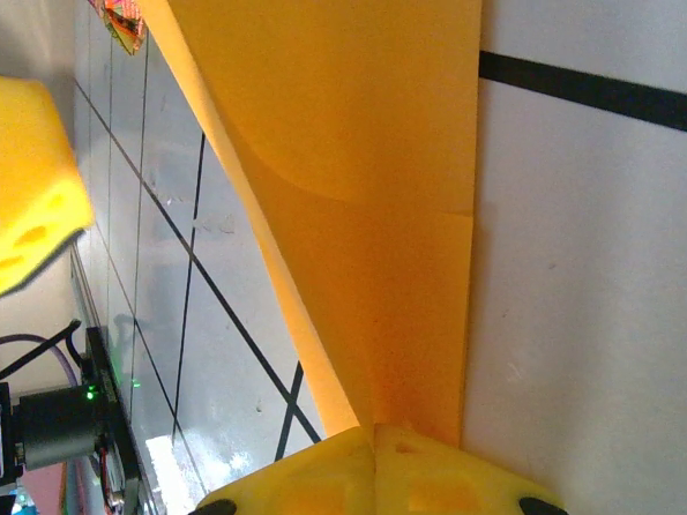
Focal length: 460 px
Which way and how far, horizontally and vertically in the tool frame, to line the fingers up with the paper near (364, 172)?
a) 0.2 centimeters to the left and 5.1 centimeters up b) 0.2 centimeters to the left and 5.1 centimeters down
a
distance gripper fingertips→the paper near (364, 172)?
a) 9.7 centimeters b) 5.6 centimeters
b
